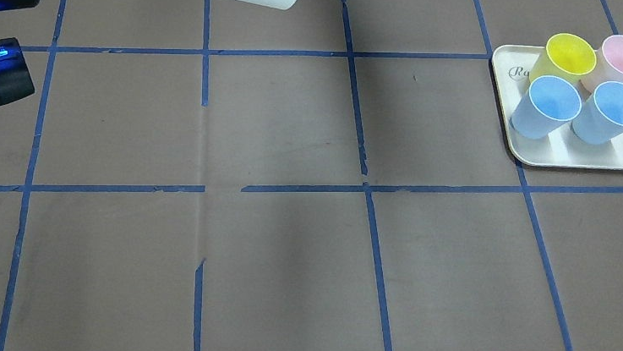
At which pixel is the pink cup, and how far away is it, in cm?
(620, 58), 94.4 cm
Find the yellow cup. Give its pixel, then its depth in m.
(566, 56), 0.939 m
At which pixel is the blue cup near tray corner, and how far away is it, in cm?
(549, 101), 90.6 cm
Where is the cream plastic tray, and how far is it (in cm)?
(513, 66), 98.0 cm
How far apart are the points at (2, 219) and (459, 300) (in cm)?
63.3
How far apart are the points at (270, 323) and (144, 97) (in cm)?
38.5
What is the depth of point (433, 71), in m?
0.973
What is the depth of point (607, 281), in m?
0.808
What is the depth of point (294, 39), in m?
0.992
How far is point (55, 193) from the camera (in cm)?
83.7
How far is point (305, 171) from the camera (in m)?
0.871
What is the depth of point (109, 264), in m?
0.796
